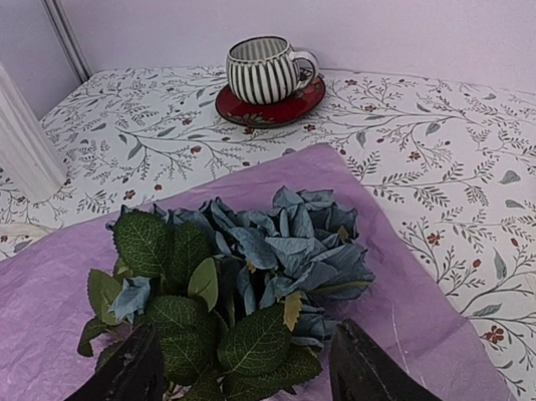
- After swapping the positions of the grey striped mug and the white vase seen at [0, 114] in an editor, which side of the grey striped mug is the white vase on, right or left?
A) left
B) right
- B)
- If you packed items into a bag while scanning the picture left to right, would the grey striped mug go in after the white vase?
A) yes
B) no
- A)
